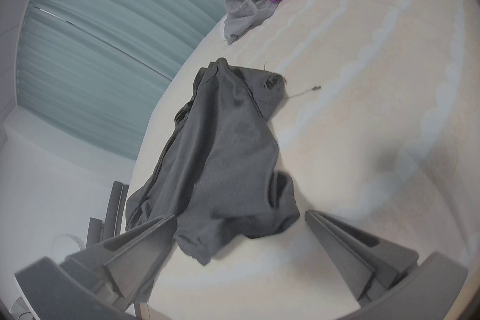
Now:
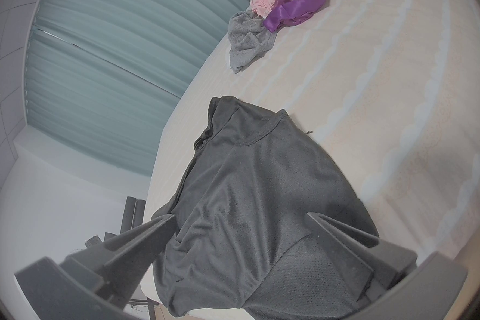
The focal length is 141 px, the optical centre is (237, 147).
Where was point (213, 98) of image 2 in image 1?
[201, 69]
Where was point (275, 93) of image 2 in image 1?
[272, 53]
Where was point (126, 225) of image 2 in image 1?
[111, 211]
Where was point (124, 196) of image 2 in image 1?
[111, 180]
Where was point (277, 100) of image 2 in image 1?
[274, 60]
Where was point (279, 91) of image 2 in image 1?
[277, 50]
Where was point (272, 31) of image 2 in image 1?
[273, 1]
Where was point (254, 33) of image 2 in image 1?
[253, 0]
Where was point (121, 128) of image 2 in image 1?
[110, 110]
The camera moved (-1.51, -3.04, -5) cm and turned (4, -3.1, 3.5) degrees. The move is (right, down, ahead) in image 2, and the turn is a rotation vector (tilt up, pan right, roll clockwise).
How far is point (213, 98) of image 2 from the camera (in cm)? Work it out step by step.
Match in image 1: (201, 69)
Lens distortion: too large to triangulate
Estimated depth ≈ 39.0 cm
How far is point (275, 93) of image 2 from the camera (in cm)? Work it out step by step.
Match in image 1: (272, 53)
Lens distortion: too large to triangulate
Estimated depth ≈ 23.2 cm
